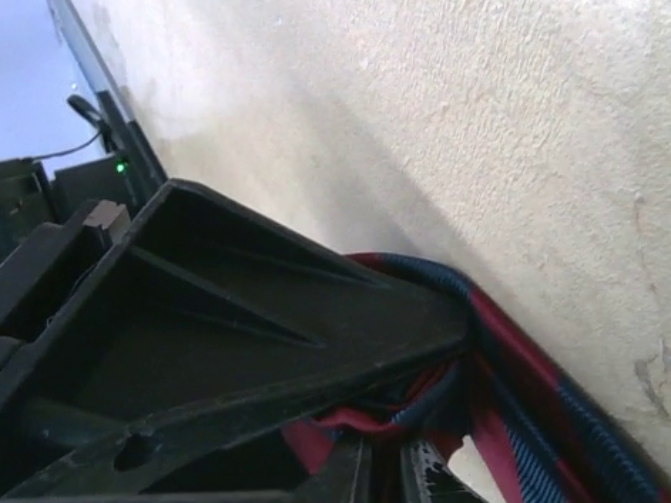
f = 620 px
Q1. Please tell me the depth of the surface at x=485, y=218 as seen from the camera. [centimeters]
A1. Approximately 13.6cm.

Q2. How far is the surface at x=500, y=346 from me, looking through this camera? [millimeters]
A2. Approximately 138mm.

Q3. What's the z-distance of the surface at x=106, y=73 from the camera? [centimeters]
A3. Approximately 58.9cm.

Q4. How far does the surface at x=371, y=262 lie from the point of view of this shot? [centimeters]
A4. Approximately 18.1cm.

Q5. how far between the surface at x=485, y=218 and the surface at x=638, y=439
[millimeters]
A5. Approximately 56mm.

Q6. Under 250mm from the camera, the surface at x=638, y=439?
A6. Yep.

